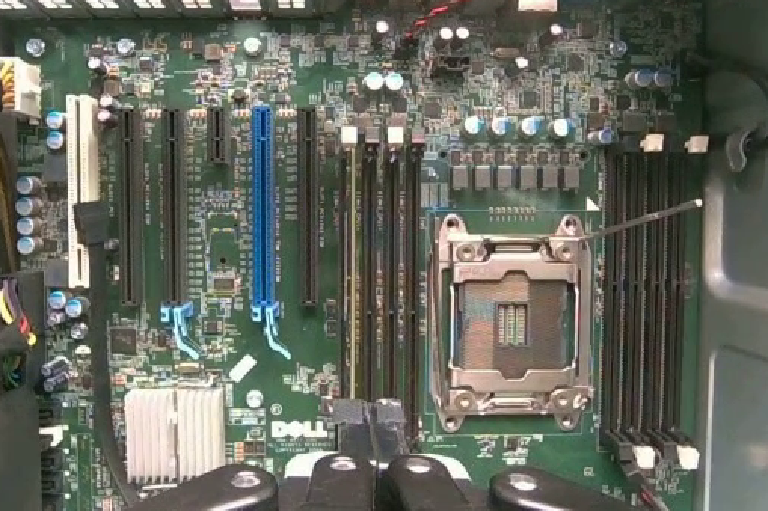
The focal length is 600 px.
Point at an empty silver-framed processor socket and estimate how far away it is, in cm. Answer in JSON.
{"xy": [507, 323], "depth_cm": 28.5}
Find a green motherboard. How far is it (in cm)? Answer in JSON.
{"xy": [297, 361], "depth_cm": 28.6}
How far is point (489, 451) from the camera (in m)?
0.289
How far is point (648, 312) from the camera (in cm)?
28.6
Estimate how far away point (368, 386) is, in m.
0.284
